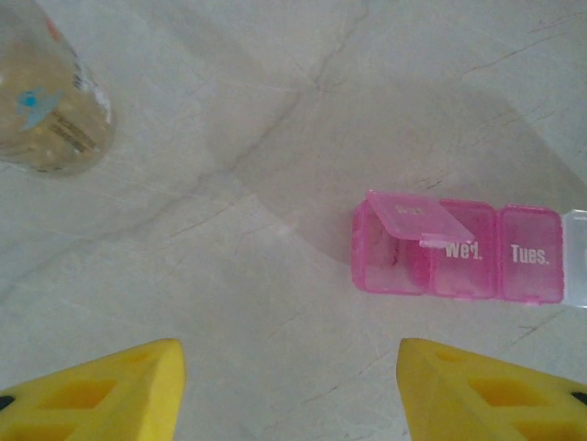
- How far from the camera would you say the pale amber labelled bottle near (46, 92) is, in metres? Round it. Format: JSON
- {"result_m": 0.11}
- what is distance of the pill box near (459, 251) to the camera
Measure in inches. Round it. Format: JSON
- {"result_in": 6}
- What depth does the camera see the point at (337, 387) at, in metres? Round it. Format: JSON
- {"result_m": 0.15}
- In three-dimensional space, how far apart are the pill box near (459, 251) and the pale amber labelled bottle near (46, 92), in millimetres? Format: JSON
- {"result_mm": 155}
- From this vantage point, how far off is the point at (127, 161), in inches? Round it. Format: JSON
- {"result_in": 6}
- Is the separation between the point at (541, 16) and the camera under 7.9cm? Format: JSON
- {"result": false}
